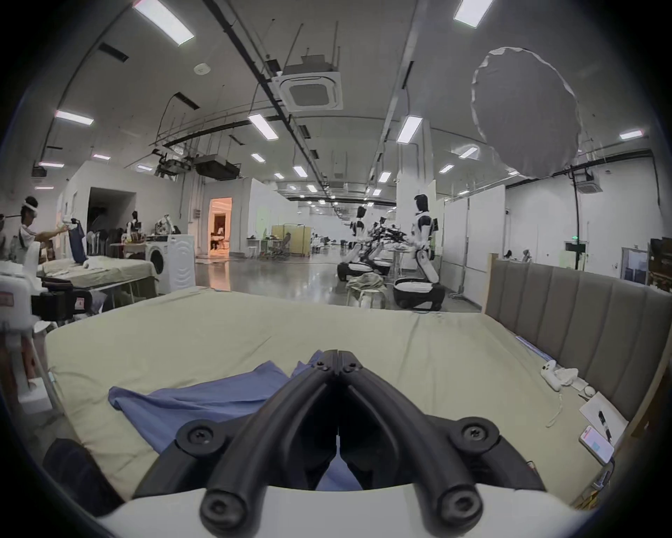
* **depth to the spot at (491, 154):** 560.6 centimetres
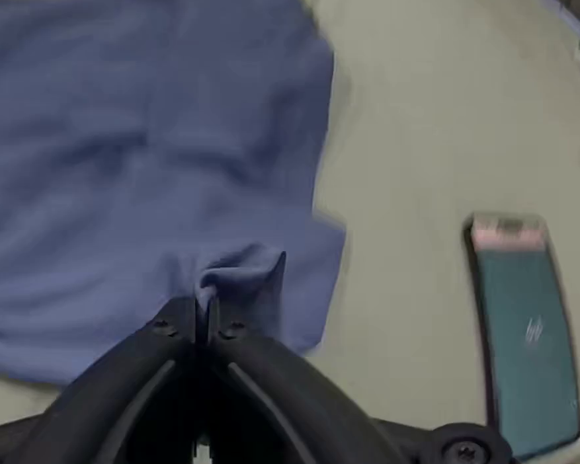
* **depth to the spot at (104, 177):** 21.4 centimetres
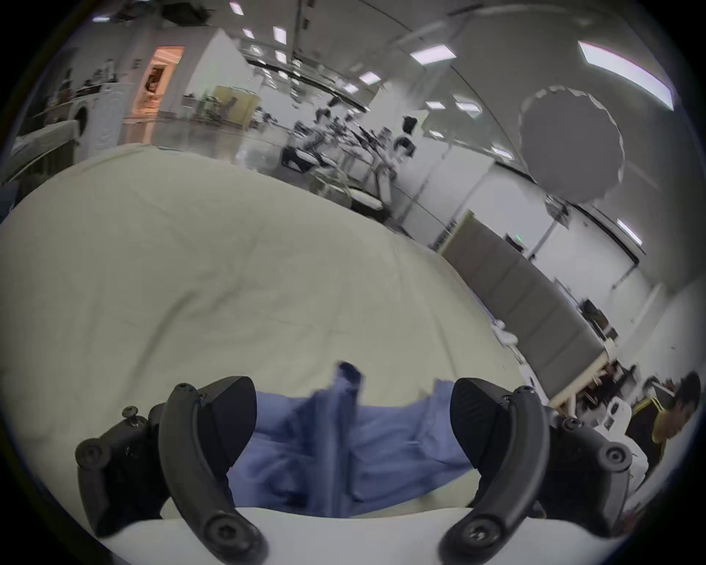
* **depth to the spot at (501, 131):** 547.1 centimetres
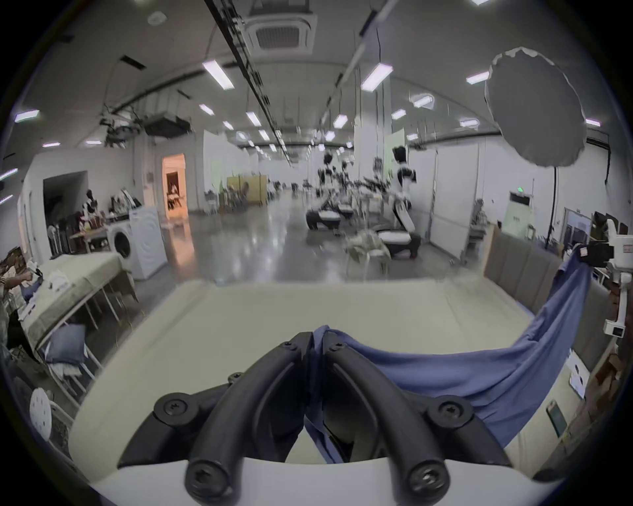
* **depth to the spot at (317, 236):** 363.2 centimetres
